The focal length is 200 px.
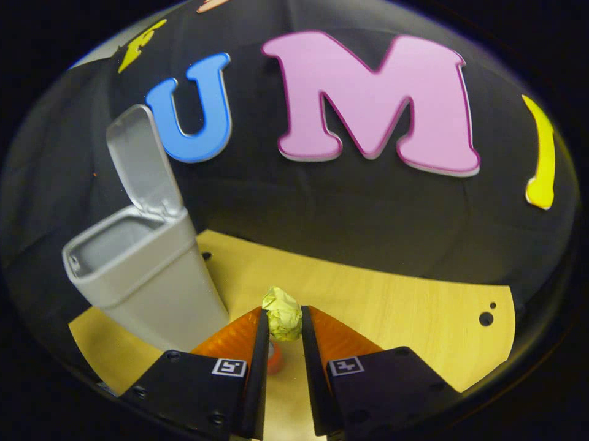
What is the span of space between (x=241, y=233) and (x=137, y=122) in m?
0.478

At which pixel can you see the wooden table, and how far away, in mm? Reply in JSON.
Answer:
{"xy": [406, 312], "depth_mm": 366}

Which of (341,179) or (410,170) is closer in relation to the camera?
(410,170)

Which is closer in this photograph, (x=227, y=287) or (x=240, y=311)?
(x=240, y=311)

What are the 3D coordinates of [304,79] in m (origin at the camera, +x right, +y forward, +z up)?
(0.024, 0.261, 0.286)

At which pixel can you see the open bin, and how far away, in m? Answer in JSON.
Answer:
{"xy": [145, 279], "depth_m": 0.172}

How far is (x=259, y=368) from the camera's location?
2.37 inches

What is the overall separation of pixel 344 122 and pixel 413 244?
334 mm

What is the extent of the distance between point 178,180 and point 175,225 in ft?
1.421

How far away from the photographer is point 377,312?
1.259 feet

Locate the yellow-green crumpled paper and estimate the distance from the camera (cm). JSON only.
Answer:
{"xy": [282, 313], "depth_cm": 11.8}

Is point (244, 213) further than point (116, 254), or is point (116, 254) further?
point (244, 213)

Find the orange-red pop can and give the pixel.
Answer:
[273, 359]

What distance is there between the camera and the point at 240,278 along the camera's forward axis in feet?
1.698

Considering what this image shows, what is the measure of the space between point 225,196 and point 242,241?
0.757 ft

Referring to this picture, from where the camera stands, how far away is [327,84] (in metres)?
0.258

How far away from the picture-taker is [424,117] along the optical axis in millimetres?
230

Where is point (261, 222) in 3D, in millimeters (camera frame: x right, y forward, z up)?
(-92, 535, -7)

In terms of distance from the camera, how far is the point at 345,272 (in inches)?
20.32

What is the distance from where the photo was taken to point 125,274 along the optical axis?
146mm

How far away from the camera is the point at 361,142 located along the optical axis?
305 millimetres
